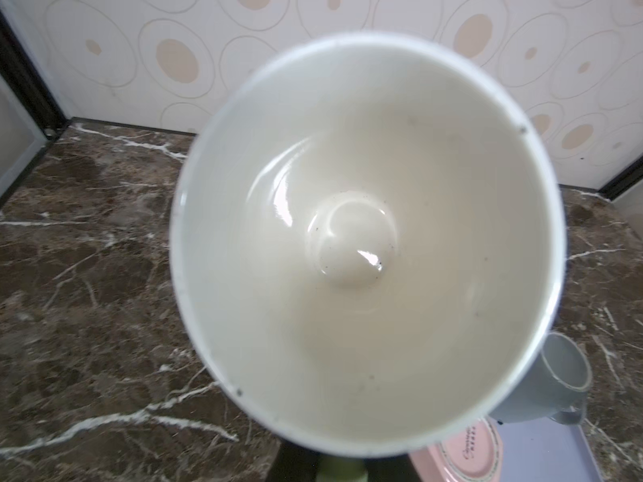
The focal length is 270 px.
Prompt: Depth of pixel x=149, y=60 from the viewer?
Response: Approximately 0.431m.

Prompt: So how much further back is pixel x=169, y=115 than pixel x=521, y=17, then?
Response: Approximately 0.108m.

Prompt: Could you check which is nearer to the camera, pixel x=521, y=442 or pixel x=615, y=237?
Response: Pixel x=521, y=442.

